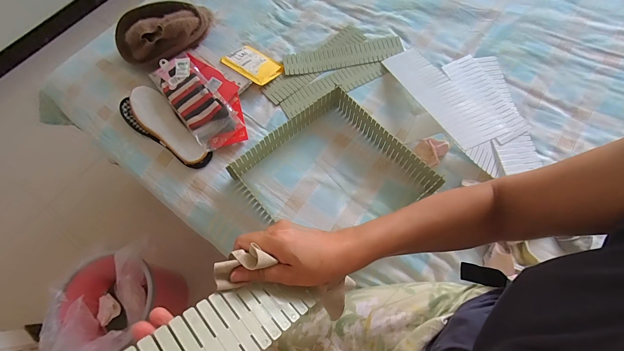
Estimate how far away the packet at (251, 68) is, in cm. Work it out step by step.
Edges: (220, 59), (283, 71)
Physical size ≈ 16.2 cm
Size in pixels = sqrt((283 - 220)^2 + (71 - 59)^2) = 64 px
Focal length ≈ 290 px
Distance from the camera = focal length * physical size / size in pixels = 290 * 16.2 / 64 = 73.4 cm
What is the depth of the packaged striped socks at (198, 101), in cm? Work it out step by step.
Edges: (173, 58), (239, 142)
Physical size ≈ 24.4 cm
Size in pixels = sqrt((239 - 173)^2 + (142 - 58)^2) = 107 px
Distance from the camera = focal length * physical size / size in pixels = 290 * 24.4 / 107 = 66.1 cm
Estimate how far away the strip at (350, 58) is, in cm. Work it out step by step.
Edges: (283, 67), (402, 45)
Physical size ≈ 31.4 cm
Size in pixels = sqrt((402 - 283)^2 + (67 - 45)^2) = 121 px
Distance from the camera = focal length * physical size / size in pixels = 290 * 31.4 / 121 = 75.3 cm
